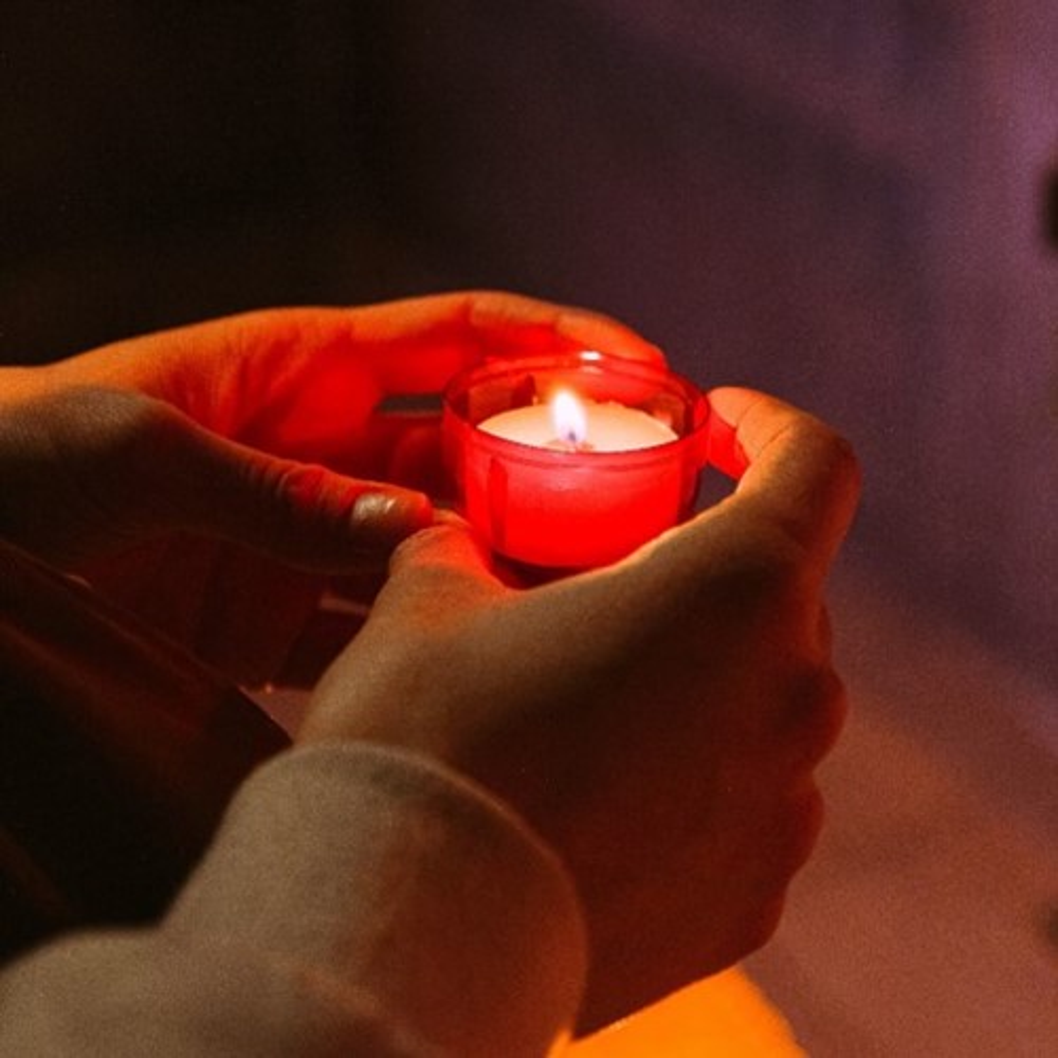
Please work out how wide the red candle holder at 572,470 is. Measure in mm. Leave out the unit. 49
How long is the white wax at 599,428, as best you can tell in mm? Leave out the unit. 40
Distance, the red candle holder at 572,470 to the white wax at 599,428 in mm? Leave out the unit. 47
